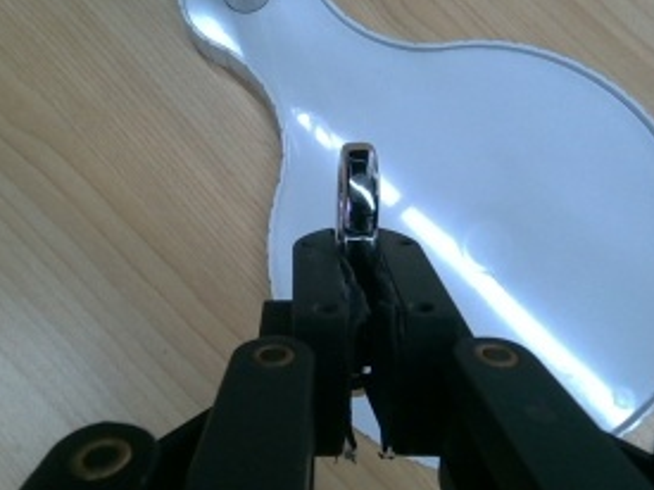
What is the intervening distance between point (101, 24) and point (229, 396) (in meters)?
0.220

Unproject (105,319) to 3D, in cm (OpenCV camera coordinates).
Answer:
(-9.2, 3.1, 21.2)

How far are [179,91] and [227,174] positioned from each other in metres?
0.043

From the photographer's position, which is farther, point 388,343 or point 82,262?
point 82,262

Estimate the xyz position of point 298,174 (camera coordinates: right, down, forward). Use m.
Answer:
(-0.012, -0.028, 0.207)

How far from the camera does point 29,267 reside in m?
0.214

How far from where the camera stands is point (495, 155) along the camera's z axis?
0.209m

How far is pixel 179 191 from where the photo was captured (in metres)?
0.218

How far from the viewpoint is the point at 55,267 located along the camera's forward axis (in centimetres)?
21.4

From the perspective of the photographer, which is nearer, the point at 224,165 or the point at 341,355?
the point at 341,355

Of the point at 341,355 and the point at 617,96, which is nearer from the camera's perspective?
the point at 341,355

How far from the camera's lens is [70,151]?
0.220 meters

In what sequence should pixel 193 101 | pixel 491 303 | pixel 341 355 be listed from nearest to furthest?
pixel 341 355 → pixel 491 303 → pixel 193 101

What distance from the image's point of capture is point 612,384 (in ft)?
0.646

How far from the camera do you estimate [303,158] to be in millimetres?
208

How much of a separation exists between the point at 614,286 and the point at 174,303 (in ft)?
0.572

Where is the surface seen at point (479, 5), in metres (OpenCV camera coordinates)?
(0.066, -0.105, 0.228)

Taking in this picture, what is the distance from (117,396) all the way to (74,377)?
0.020 meters

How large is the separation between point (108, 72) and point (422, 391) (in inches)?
8.16

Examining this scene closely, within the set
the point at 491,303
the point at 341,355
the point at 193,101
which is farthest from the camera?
the point at 193,101

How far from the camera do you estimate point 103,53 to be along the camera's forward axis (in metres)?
0.224

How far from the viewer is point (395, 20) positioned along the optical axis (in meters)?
0.227

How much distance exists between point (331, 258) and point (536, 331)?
0.133 meters
